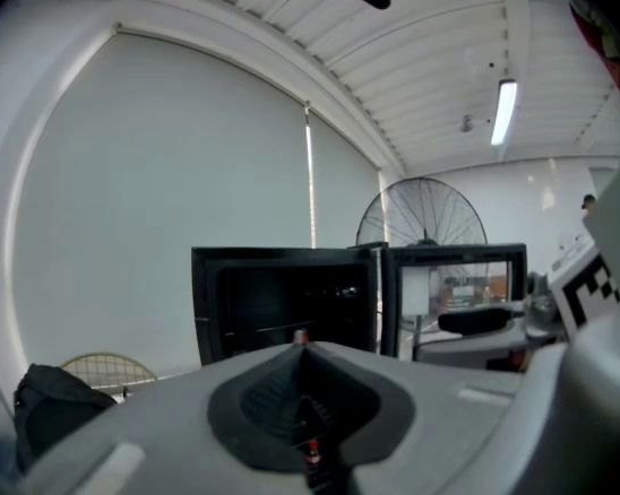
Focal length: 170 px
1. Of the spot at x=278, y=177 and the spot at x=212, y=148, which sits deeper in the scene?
the spot at x=278, y=177
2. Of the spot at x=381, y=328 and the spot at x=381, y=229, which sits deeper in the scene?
the spot at x=381, y=229
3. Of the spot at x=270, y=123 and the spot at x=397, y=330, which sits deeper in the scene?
the spot at x=270, y=123
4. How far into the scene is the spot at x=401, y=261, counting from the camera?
around 34.3 cm
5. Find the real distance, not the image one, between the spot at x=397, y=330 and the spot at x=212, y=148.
around 110.2 cm
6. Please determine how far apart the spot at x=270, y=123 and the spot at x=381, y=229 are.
around 104.9 cm
